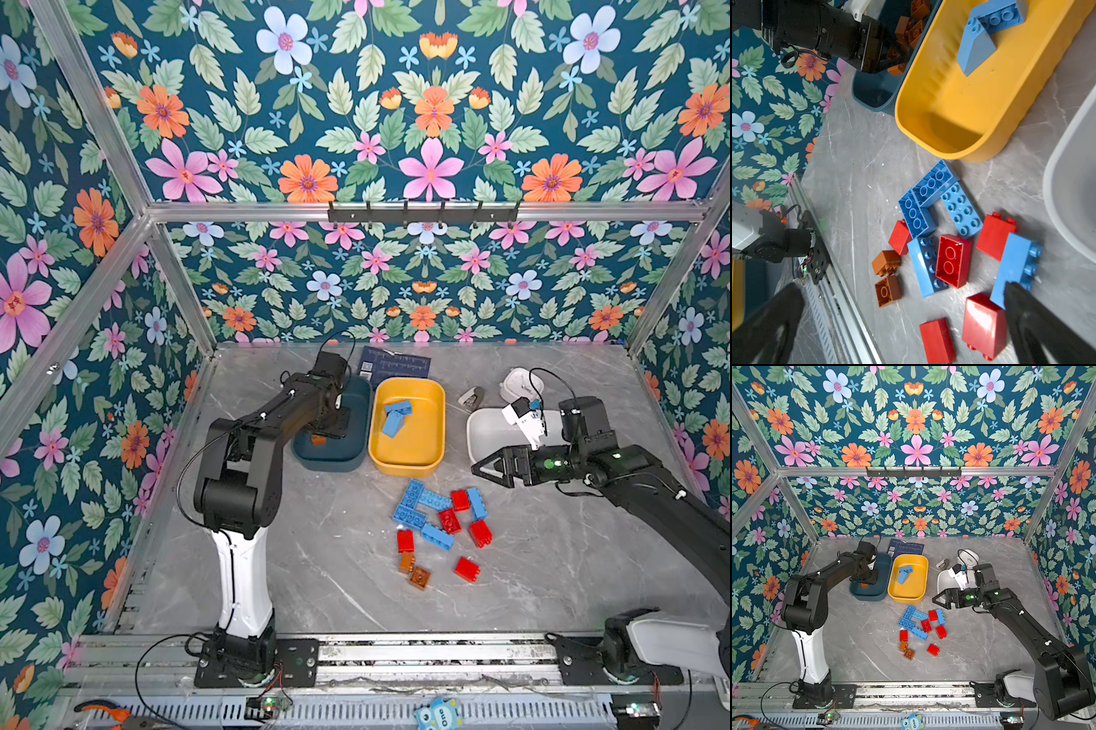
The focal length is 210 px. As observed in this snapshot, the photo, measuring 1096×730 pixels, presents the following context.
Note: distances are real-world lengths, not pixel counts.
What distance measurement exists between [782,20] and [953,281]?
13.61 inches

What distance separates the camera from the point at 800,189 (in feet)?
2.208

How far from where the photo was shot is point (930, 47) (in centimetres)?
28.3

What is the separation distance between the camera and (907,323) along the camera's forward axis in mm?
295

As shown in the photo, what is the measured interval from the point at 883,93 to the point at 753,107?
473 millimetres

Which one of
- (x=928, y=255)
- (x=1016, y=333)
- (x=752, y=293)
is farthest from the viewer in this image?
(x=752, y=293)

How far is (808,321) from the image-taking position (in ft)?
1.540

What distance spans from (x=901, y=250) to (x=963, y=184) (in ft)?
0.423

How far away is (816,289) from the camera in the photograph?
46.9 cm

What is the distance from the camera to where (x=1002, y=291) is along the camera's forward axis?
20.0 cm

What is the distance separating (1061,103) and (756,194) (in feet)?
2.954

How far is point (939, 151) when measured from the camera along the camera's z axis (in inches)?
9.49

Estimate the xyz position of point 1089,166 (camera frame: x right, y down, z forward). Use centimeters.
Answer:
(14.7, -1.3, 18.6)

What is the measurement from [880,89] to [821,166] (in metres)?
0.299

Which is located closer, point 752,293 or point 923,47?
point 923,47

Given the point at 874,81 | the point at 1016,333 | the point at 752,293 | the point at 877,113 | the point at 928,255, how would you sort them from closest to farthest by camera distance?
the point at 1016,333 → the point at 928,255 → the point at 874,81 → the point at 877,113 → the point at 752,293

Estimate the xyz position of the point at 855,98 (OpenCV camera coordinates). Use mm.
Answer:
(-113, -151, 383)

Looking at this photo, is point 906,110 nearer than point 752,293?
Yes

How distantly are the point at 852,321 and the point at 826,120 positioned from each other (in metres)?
0.535

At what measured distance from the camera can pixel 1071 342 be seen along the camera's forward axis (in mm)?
67

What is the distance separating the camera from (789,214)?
69.4 cm

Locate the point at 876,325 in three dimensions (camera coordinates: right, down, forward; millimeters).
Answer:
(-62, 216, 333)

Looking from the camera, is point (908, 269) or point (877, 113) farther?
point (877, 113)
